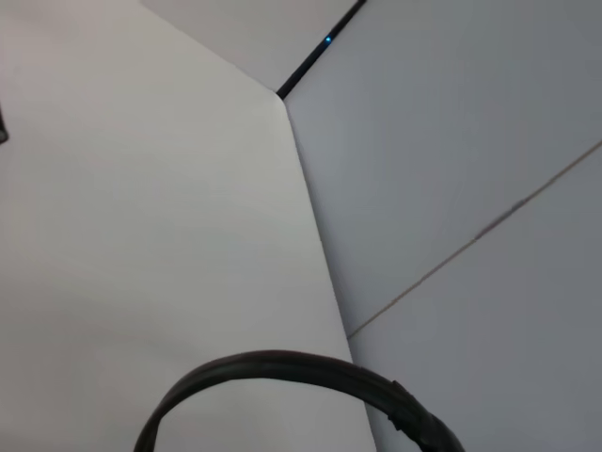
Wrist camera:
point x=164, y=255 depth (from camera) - 443 millimeters
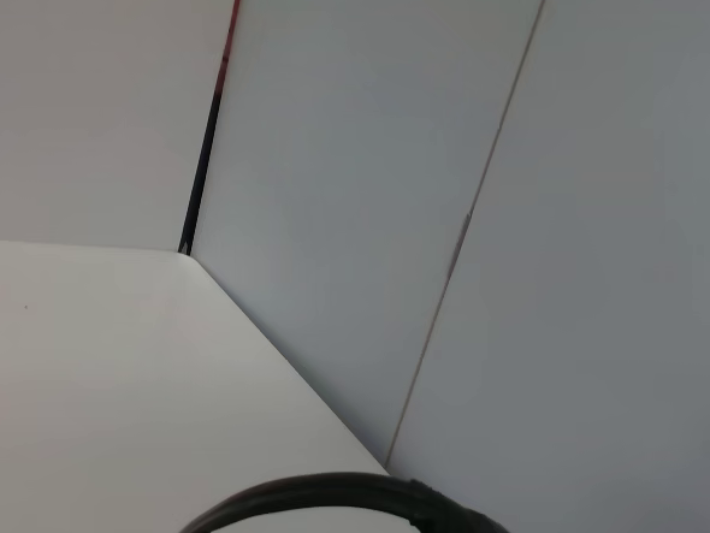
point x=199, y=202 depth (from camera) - 858 millimeters
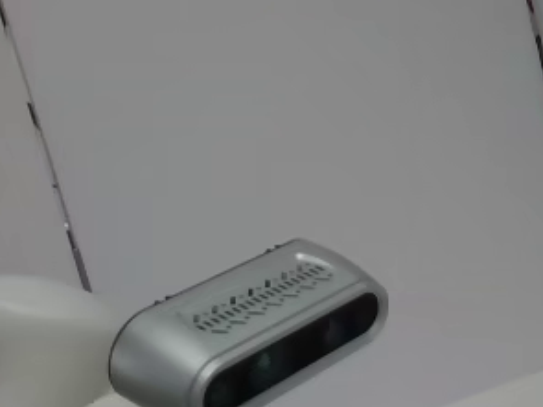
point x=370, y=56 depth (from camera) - 892 millimeters
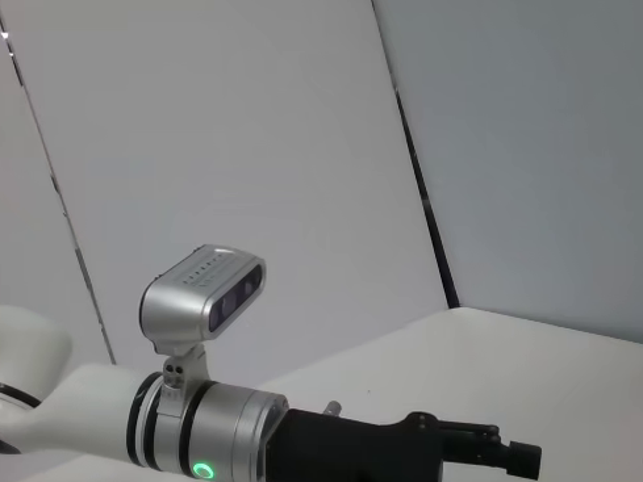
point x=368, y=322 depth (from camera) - 962 millimeters
